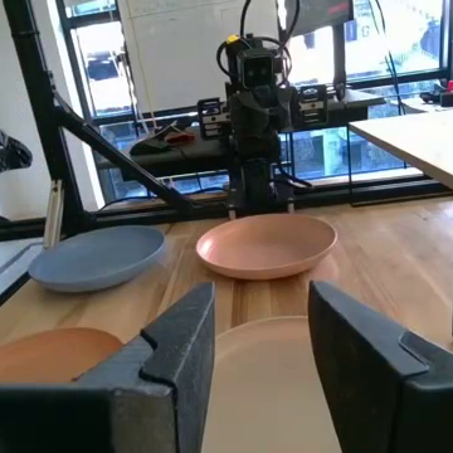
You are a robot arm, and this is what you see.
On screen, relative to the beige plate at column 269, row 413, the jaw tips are higher.
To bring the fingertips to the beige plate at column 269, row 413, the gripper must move 2.4 centimeters right, 19.1 centimeters down and 14.9 centimeters forward.
